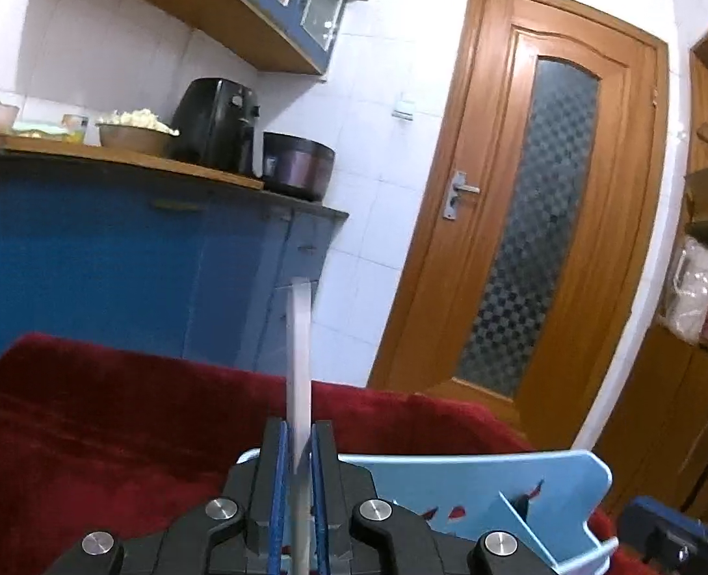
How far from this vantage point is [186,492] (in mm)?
210

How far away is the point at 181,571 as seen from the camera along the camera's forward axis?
5.2 cm

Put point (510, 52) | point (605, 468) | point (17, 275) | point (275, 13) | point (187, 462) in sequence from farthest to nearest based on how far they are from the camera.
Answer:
point (510, 52) > point (275, 13) > point (17, 275) > point (187, 462) > point (605, 468)

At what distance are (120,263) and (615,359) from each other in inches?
60.53

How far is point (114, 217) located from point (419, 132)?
3.763 feet

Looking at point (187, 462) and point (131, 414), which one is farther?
point (131, 414)

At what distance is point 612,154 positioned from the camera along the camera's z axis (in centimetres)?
119.7

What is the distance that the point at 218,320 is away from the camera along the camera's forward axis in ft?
3.012

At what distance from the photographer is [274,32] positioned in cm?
107.9

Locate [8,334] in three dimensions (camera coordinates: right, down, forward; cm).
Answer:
(-44.8, 5.0, 38.0)

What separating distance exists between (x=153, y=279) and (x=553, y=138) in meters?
1.358

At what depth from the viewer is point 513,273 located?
1355 millimetres

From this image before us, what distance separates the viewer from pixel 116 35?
81.2 cm

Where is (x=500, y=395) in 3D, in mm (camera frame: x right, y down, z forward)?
(562, 391, 1407)

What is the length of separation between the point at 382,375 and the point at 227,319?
741mm

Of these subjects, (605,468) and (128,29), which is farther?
(128,29)

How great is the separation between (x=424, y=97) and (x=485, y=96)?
22.5 cm

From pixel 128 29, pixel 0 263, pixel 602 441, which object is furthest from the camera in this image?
pixel 602 441

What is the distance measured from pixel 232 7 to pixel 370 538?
124.1cm

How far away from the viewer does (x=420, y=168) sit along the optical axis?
140.1 cm

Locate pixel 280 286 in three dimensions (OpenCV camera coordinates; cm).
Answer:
(-22.1, -0.3, 120.1)

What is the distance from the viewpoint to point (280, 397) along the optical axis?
37.7 centimetres
